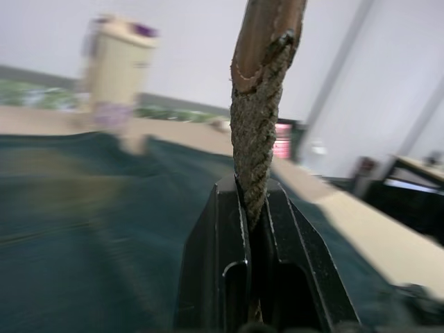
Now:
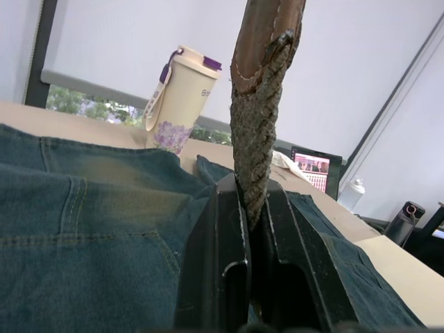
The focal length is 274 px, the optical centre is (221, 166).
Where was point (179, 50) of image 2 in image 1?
[102, 18]
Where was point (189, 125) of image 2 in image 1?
[127, 102]
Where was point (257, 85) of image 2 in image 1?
on the gripper
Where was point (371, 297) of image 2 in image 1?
[334, 250]
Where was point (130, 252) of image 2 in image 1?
[67, 248]
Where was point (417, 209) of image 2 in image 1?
[372, 162]
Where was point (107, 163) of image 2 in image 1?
[37, 154]
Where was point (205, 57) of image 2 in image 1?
[136, 24]
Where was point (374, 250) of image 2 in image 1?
[335, 205]
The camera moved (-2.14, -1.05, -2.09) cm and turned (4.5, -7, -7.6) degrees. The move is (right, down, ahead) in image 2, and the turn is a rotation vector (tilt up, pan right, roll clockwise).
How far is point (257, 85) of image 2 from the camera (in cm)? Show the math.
In image 1: it moves with the camera, so can't triangulate
Depth ≈ 6.8 cm
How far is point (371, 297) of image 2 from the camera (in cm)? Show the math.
In image 1: (334, 250)
Lens distortion: small
Corrected for the turn = (334, 250) rotated by (-4.5, 7, 7.6) degrees = (365, 298)
Disparity in x = 365 - 371 = -6 px, too small to triangulate
Depth ≈ 35.8 cm
